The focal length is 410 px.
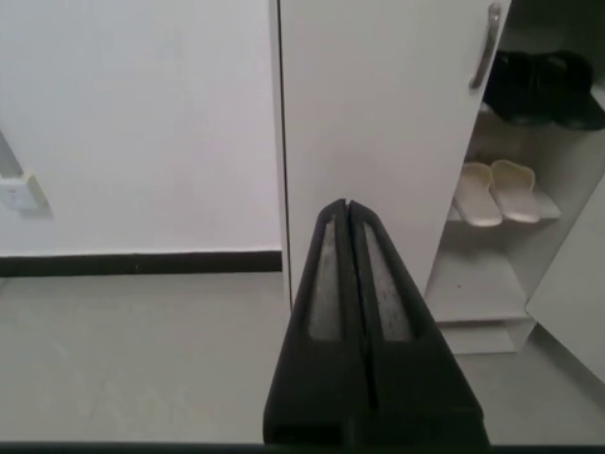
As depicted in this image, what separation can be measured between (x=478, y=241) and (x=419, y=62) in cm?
69.5

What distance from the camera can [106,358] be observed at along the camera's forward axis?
102.4cm

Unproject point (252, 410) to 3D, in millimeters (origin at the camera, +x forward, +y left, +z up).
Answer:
(934, 113, -418)

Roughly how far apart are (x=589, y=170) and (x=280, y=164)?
0.573 meters

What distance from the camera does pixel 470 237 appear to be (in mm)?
1097

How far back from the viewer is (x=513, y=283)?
3.251 feet

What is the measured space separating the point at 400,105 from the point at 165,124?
1.827 feet

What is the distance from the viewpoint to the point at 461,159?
2.060ft

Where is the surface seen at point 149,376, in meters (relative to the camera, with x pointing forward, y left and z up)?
(0.992, 0.368, -0.359)

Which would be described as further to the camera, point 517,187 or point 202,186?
point 202,186

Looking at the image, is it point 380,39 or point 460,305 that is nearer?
point 380,39

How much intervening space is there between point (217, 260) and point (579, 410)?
3.214 feet

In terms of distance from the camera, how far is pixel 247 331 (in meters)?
1.080

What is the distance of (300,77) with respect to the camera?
52.9 cm

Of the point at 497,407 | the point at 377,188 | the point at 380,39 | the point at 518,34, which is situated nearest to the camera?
the point at 380,39

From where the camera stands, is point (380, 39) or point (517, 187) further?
point (517, 187)

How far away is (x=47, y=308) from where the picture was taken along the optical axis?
44.38 inches

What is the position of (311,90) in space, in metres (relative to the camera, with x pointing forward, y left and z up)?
(0.542, -0.013, 0.179)

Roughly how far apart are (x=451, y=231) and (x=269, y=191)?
1.656 ft

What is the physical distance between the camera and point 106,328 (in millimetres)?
1083

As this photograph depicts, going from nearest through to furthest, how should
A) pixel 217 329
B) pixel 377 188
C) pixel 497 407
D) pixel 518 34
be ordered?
1. pixel 377 188
2. pixel 518 34
3. pixel 497 407
4. pixel 217 329

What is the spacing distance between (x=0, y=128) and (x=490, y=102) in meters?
0.987

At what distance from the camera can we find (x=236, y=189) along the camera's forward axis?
103.0 centimetres
